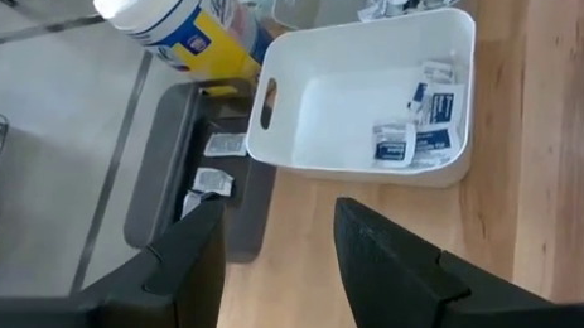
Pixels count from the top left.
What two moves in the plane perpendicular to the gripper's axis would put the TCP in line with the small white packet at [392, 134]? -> right by 5.0 inches, down by 2.5 inches
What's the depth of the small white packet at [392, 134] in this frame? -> around 15.5 inches
